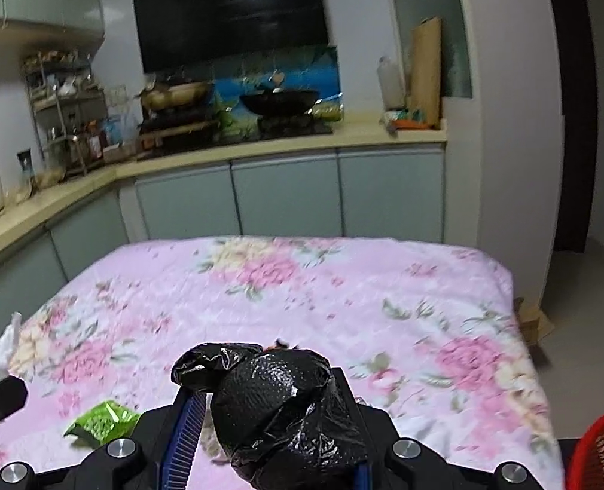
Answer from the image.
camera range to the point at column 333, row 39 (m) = 1.54
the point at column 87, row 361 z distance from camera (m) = 0.35
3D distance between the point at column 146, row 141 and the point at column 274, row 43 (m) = 0.76
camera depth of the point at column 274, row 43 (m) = 1.47
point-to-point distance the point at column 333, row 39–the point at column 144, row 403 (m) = 1.71
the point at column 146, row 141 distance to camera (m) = 1.63
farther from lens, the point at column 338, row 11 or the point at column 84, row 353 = point at column 338, row 11
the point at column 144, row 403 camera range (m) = 0.30
